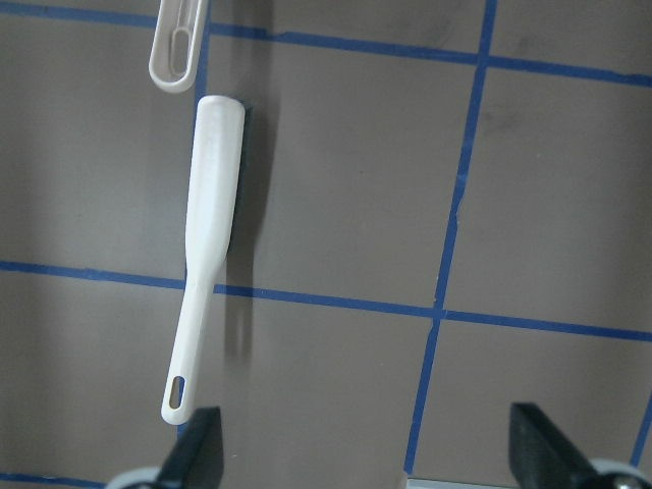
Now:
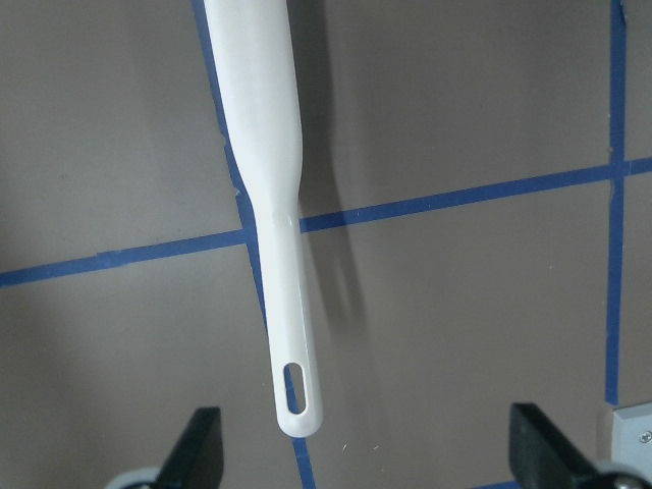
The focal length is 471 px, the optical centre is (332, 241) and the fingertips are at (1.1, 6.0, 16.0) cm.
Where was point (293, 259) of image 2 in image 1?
[202, 314]
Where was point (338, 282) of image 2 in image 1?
[238, 332]
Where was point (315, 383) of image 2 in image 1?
[191, 394]
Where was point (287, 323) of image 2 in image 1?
[185, 351]
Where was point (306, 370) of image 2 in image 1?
[187, 384]
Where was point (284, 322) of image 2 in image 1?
[183, 350]
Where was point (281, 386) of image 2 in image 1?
[169, 389]
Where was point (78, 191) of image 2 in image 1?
[87, 226]
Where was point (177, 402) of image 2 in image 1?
[105, 383]
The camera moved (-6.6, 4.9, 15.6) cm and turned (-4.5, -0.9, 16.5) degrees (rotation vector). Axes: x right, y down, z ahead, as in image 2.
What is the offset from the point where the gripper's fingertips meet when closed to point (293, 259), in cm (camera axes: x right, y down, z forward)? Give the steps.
In image 1: (202, 314)
Lens distortion: small
With the camera's turn undone = (202, 314) rotated by (4.5, 0.9, -16.5) degrees = (232, 309)
Disparity in x = 232 - 293 = -61 px
Pixels from centre = 232 - 332 = -100 px
Depth = (focal length * move right - pixels from centre * move ahead) / disparity = (471 * (-6.6) - (-100) * 15.6) / (-61) = (-3108.6 - (-1560)) / (-61) = -1548.6 / (-61) = 25.4 cm
Right of the camera = (x - centre x) * depth / focal length = (293 - 332) * 25.4 / 471 = -2.1 cm
Down from the camera = (y - centre y) * depth / focal length = (259 - 241) * 25.4 / 471 = 1.0 cm
Offset = (right, down, depth) - fingertips = (-2.1, 1.0, 25.4) - (1.1, 6.0, 16.0) = (-3.2, -5.0, 9.4) cm
Would closing now pinch that exact spot? no
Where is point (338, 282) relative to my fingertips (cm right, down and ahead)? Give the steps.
In image 1: (238, 332)
Lens distortion: small
With the camera's turn undone = (238, 332) rotated by (4.5, 0.9, -16.5) degrees = (271, 316)
Disparity in x = 271 - 338 = -67 px
Pixels from centre = 271 - 332 = -61 px
Depth = (focal length * move right - pixels from centre * move ahead) / disparity = (471 * (-6.6) - (-61) * 15.6) / (-67) = (-3108.6 - (-951.6)) / (-67) = -2157 / (-67) = 32.2 cm
Right of the camera = (x - centre x) * depth / focal length = (338 - 332) * 32.2 / 471 = 0.4 cm
Down from the camera = (y - centre y) * depth / focal length = (282 - 241) * 32.2 / 471 = 2.8 cm
Offset = (right, down, depth) - fingertips = (0.4, 2.8, 32.2) - (1.1, 6.0, 16.0) = (-0.7, -3.2, 16.2) cm
Would closing now pinch that exact spot? no
